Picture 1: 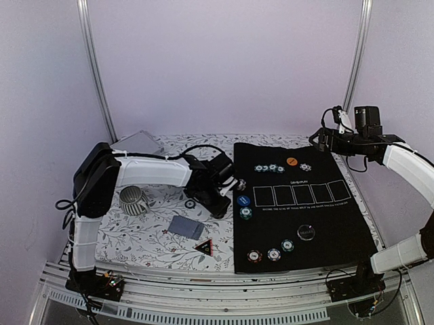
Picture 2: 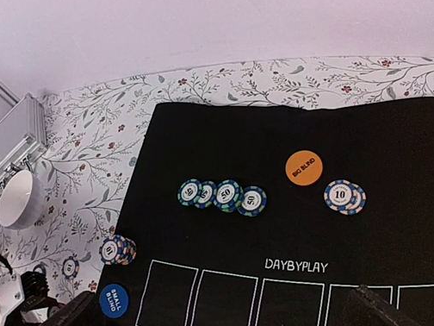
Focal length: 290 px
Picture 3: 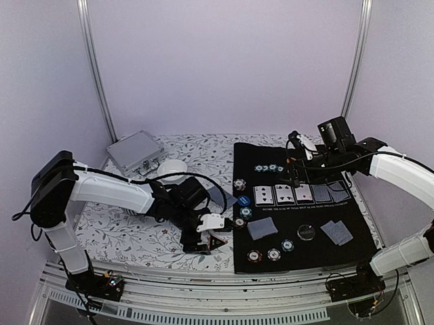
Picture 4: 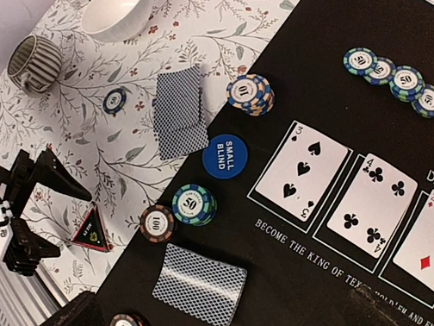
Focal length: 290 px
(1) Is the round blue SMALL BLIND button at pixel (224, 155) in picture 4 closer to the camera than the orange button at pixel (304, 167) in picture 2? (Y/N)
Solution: Y.
